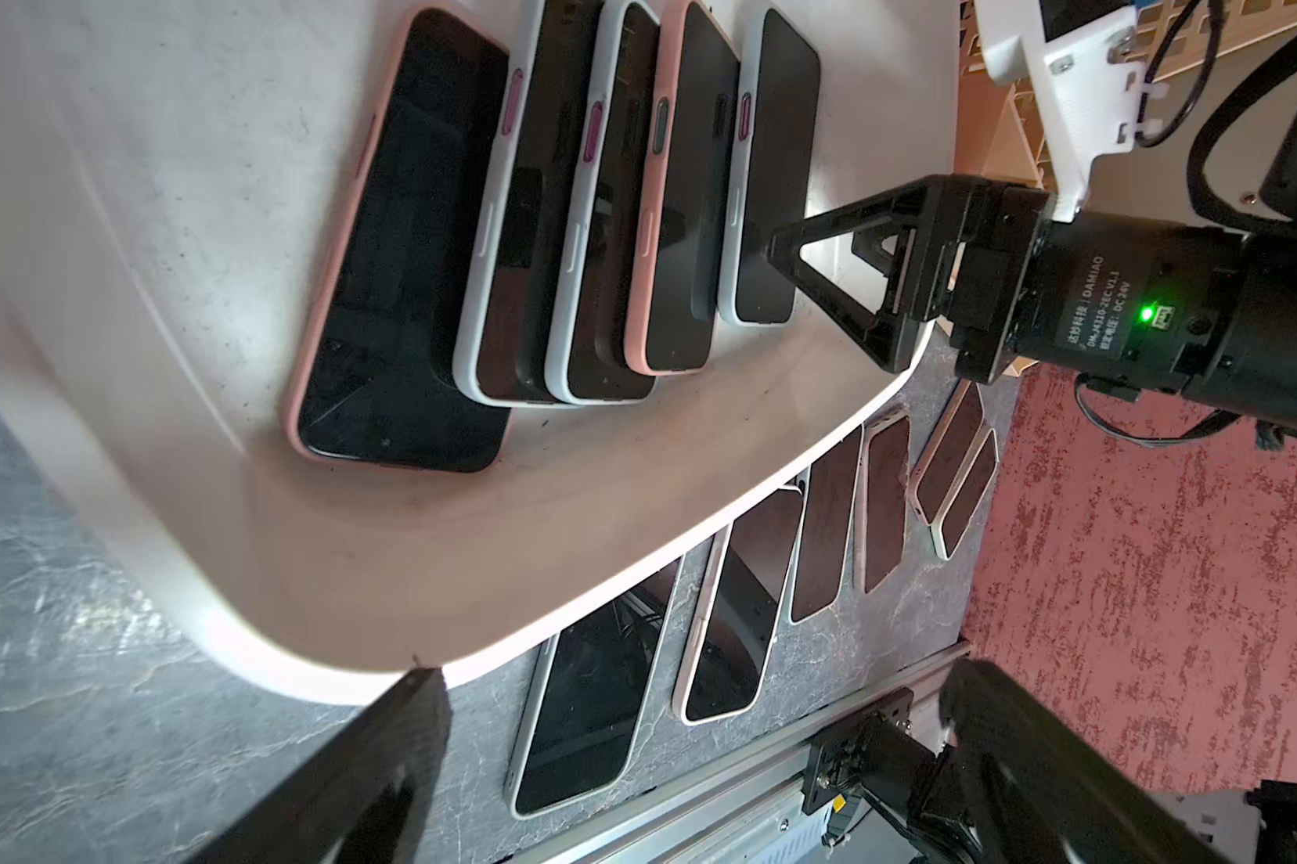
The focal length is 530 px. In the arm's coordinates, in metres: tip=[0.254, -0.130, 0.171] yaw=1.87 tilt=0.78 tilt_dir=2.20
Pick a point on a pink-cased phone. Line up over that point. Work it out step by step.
Pink-cased phone: at (442, 5)
Spot straight below the gripper: (435, 463)
Gap right in the image ≈ 0.022 m
Gap up in the image ≈ 0.151 m
Image right, in the arm's axes = (cos(yaw), sin(yaw)) = (cos(1.87), sin(1.87)) = (-0.295, 0.956)
Image up, in the arm's axes = (-sin(yaw), cos(yaw)) = (-0.956, -0.295)
Move = gap right × image right + gap up × image up = 0.022 × (-0.295, 0.956) + 0.151 × (-0.956, -0.295) = (-0.151, -0.024) m
New position = tip + move = (0.254, -0.130) + (-0.151, -0.024) = (0.103, -0.154) m
Length of the move = √((-0.151)² + (-0.024)²) = 0.153 m
Lined up before the move (within 0.02 m)? 0.153 ≥ 0.02, so no
